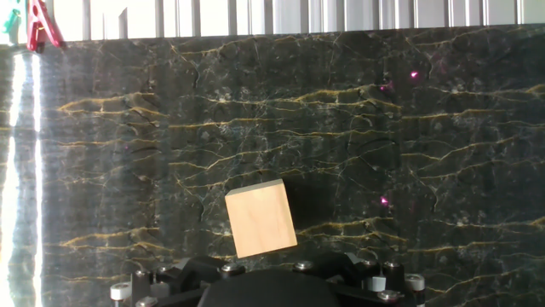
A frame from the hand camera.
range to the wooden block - 360 millimetres
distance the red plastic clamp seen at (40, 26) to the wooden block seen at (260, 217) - 308 millimetres
